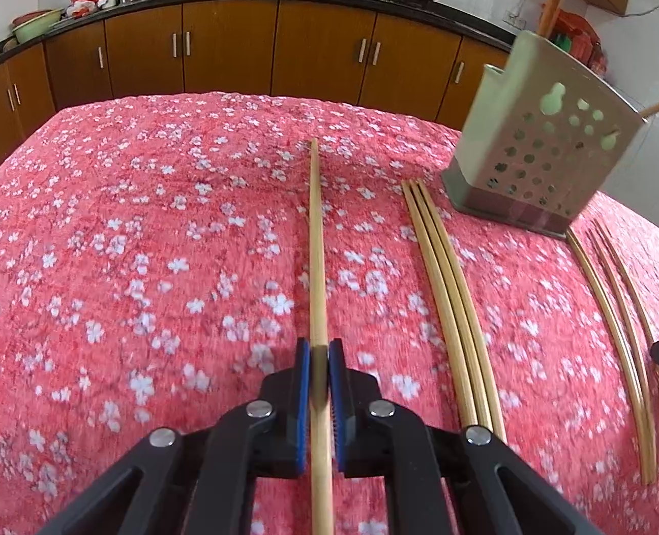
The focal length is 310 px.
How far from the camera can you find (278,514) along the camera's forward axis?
0.274 ft

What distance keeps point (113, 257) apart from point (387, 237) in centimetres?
15.7

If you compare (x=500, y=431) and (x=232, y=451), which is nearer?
(x=232, y=451)

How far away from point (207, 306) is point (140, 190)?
10.7cm

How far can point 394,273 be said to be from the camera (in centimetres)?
16.5

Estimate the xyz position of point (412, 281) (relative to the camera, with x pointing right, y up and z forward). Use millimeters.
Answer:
(44, -7, 163)

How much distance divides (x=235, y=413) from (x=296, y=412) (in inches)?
0.64

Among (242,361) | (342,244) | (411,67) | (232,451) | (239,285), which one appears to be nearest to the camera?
(232,451)

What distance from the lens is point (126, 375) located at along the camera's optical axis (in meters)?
0.104

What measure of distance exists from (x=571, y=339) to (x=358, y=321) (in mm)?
146

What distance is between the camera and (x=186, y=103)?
0.876 ft

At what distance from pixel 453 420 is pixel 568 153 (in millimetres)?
194

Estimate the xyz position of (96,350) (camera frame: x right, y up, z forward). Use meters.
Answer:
(-0.103, -0.037, 0.107)

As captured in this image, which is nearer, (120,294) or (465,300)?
(120,294)

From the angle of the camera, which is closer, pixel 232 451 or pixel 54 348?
pixel 232 451

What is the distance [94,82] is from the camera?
918 mm

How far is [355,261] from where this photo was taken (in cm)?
16.6

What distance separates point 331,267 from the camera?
16.0cm

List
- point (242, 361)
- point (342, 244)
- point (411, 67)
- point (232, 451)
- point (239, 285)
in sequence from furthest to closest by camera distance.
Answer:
point (411, 67) > point (342, 244) > point (239, 285) > point (242, 361) > point (232, 451)

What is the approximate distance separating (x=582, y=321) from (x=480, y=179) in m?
0.128

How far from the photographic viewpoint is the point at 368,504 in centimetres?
9.0

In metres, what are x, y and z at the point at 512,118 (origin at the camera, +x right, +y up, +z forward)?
(0.114, 0.093, 0.154)

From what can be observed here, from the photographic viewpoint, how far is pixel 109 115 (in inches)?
9.65
